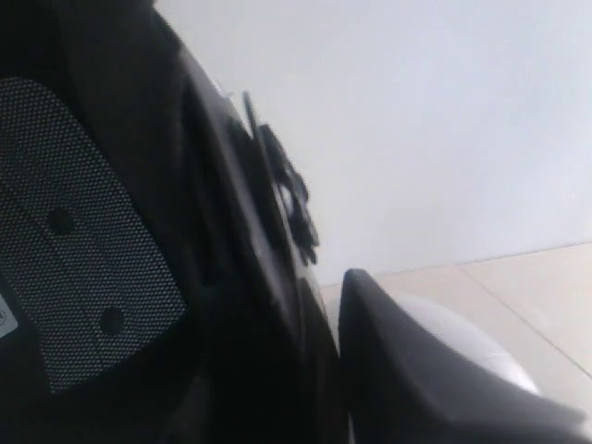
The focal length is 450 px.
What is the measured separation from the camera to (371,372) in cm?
8.5

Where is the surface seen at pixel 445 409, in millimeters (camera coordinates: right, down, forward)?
(18, 26, 56)

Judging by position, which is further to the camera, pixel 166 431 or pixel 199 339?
pixel 199 339

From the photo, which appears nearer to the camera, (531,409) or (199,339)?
(531,409)

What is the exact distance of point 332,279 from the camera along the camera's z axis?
0.79 metres

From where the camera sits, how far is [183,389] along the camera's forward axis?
0.06 metres

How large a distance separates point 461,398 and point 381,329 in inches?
0.97

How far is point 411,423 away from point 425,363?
0.01m

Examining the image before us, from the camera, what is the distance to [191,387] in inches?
2.48

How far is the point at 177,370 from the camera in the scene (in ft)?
0.22

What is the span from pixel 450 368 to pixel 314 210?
2.065 ft

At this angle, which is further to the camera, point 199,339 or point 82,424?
point 199,339

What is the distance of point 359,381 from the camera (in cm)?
9.7

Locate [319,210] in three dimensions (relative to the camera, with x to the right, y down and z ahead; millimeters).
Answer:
(38, 14, 704)

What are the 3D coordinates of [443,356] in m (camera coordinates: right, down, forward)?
(0.024, 0.026, 0.076)

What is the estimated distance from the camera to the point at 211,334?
3.26 inches

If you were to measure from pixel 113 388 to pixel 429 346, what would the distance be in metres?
0.05

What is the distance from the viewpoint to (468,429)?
5.1 centimetres

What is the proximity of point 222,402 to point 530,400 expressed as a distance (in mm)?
52

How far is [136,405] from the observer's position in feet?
0.18
